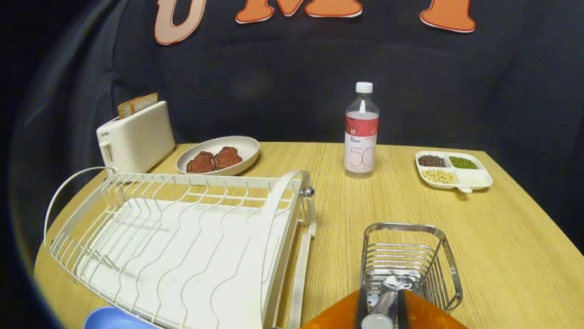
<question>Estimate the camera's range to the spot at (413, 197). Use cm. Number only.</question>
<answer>38.3</answer>
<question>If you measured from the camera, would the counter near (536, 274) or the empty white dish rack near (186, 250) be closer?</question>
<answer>counter</answer>
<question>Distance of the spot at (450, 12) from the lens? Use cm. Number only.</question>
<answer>46.1</answer>
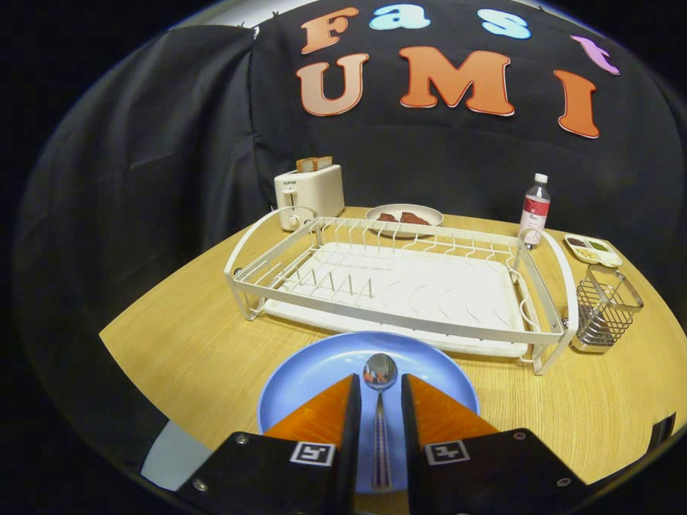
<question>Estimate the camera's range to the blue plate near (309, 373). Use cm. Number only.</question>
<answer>22.9</answer>
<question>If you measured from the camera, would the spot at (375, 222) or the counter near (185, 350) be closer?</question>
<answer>counter near (185, 350)</answer>
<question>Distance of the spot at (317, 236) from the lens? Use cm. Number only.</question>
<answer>50.7</answer>
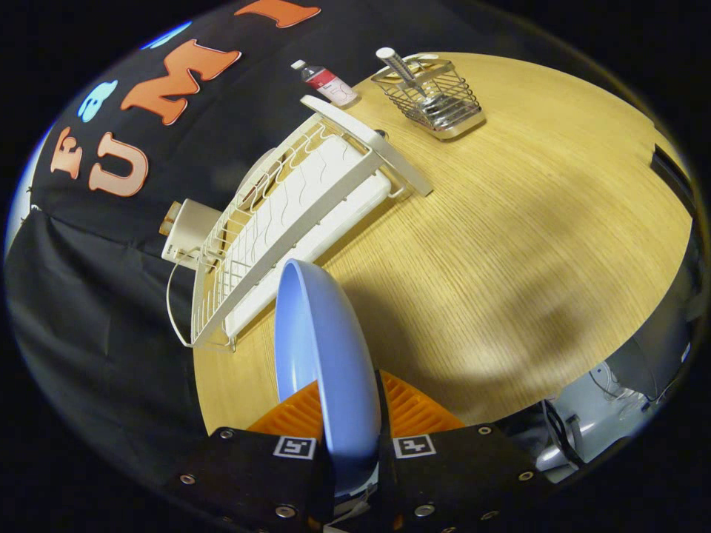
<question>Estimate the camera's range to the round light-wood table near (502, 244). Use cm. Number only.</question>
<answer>16.5</answer>
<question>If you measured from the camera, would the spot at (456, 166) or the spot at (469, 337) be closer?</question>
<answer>spot at (469, 337)</answer>
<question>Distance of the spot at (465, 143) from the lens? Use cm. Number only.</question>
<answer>22.0</answer>
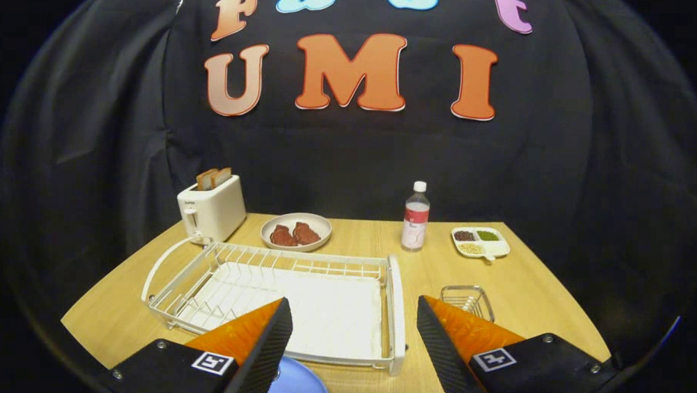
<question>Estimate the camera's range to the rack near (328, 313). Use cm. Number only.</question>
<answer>38.9</answer>
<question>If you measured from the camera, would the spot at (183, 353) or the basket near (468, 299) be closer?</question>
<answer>spot at (183, 353)</answer>
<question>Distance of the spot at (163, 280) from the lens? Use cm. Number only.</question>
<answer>42.9</answer>
